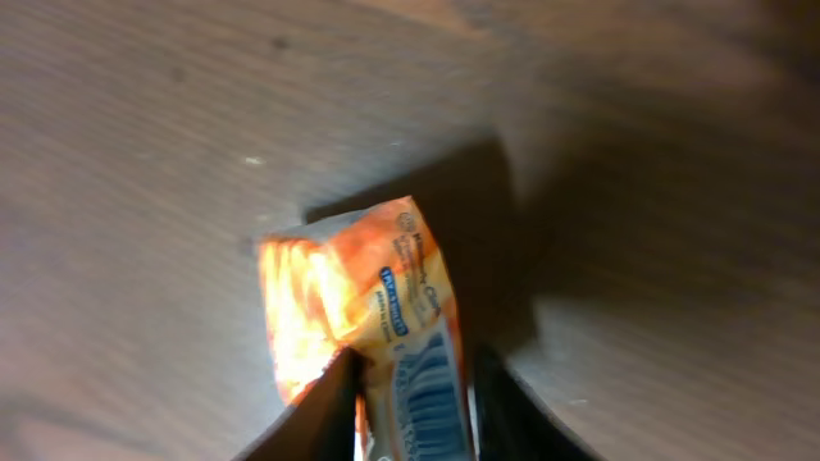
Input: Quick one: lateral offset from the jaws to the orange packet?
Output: left: 1.0 cm
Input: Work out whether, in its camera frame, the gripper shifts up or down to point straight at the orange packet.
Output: up
